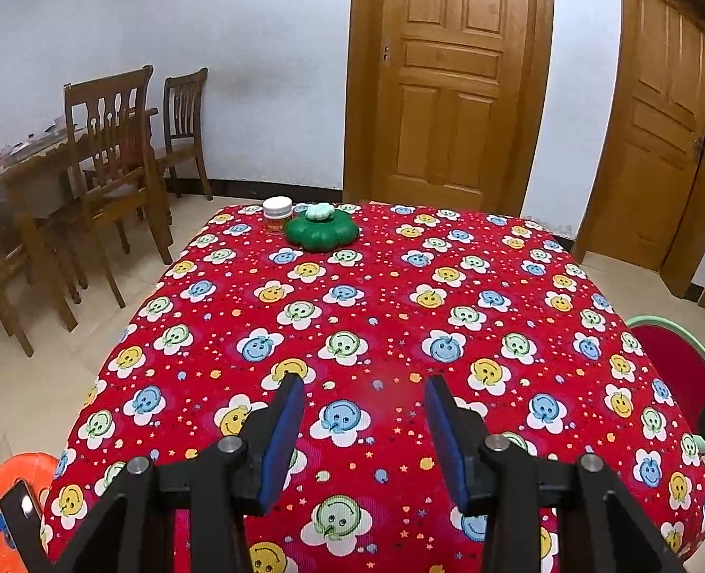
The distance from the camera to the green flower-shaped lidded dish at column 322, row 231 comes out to 15.7 inches.
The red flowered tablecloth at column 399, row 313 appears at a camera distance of 12.0 inches.
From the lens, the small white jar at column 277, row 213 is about 16.5 inches away.
